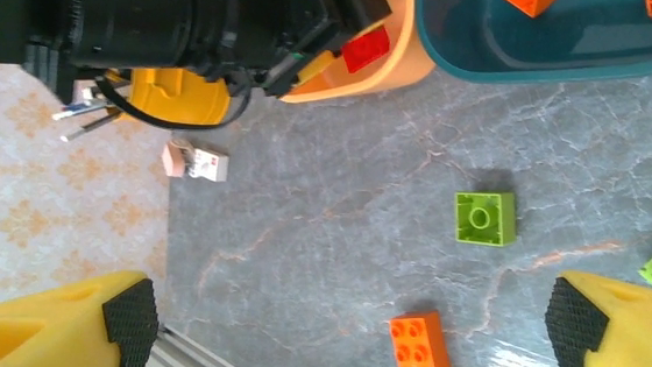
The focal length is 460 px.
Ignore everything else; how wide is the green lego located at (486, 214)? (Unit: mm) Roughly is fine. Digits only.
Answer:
36
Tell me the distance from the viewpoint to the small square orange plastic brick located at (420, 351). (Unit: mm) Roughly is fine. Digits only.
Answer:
311
